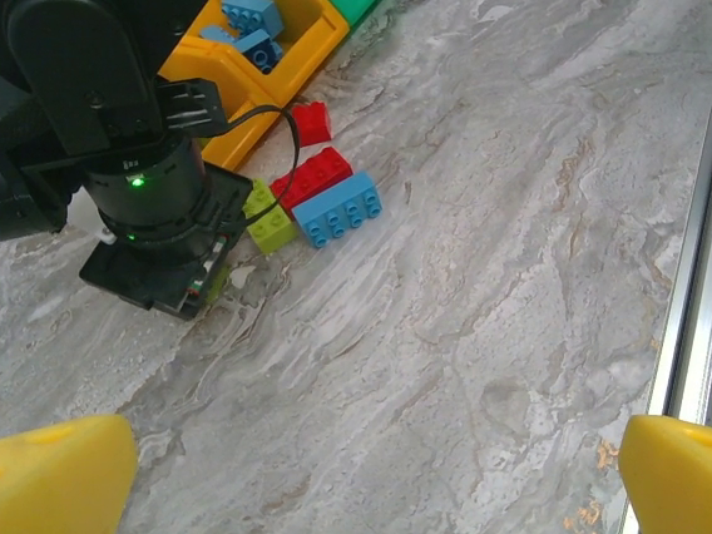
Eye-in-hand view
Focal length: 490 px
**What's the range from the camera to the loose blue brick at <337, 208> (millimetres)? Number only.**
367

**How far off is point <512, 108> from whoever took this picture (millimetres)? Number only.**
415

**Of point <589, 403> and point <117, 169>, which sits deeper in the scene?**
point <589, 403>

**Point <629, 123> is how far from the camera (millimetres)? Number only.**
379

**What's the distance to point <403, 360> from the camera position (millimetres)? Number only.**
325

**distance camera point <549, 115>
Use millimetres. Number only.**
401

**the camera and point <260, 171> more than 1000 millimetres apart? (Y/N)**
N.

